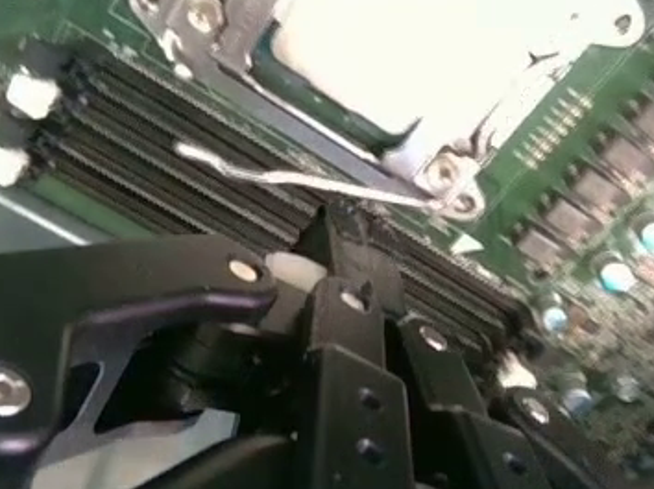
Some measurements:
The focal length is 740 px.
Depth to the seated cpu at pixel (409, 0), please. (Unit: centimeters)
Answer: Maybe 16.4 cm.
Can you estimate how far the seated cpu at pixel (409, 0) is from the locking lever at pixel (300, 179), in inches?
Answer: ~2.1 in
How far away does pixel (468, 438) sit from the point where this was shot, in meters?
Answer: About 0.095 m from the camera.
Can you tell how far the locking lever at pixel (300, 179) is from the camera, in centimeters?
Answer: 19.3 cm.
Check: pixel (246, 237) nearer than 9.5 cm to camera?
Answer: no
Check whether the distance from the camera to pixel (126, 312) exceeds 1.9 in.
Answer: yes
